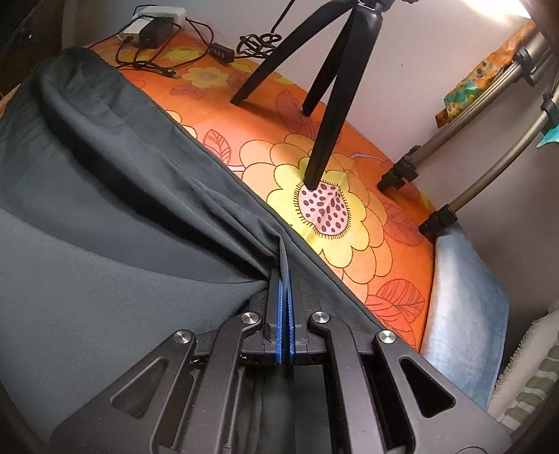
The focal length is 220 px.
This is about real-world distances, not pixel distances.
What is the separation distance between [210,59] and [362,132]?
25.4 centimetres

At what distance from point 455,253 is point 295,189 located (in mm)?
213

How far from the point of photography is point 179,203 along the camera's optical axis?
0.393ft

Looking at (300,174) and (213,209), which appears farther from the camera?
(300,174)

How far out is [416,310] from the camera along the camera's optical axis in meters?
0.17

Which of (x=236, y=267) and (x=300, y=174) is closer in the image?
(x=236, y=267)

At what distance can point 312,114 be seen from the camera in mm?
251

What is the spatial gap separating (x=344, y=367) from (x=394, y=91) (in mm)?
303

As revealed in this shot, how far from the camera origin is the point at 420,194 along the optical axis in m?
0.28

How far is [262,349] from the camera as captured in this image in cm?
6.4

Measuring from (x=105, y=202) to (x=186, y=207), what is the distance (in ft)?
0.20

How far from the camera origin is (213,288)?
11.6 centimetres

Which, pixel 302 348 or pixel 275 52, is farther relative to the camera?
pixel 275 52

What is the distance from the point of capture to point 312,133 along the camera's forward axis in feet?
0.74

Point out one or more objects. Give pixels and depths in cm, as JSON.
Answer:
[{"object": "black tripod", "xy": [328, 116], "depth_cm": 14.4}, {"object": "pants", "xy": [105, 224], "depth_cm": 10.3}]

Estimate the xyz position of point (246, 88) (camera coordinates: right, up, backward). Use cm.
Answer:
(-3.3, 13.1, -18.4)

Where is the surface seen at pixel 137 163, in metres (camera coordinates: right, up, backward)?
(-0.096, 0.038, -0.118)

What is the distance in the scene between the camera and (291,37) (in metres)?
0.13
